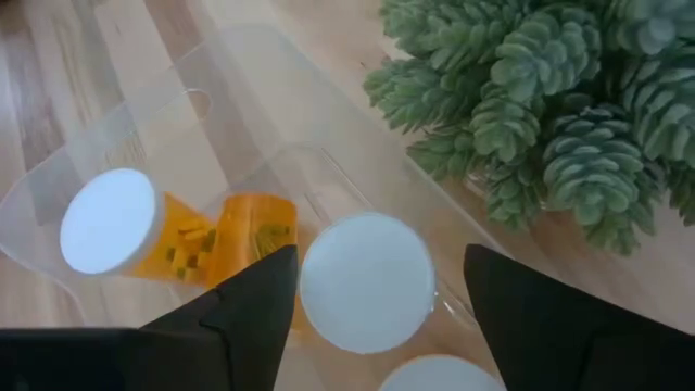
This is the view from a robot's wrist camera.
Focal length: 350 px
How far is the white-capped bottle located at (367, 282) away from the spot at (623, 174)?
7.3 cm
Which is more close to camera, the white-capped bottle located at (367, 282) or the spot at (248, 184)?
The white-capped bottle located at (367, 282)
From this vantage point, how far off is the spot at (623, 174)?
7.9 cm
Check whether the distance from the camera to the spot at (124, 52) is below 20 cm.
No
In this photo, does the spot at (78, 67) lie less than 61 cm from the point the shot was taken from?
Yes
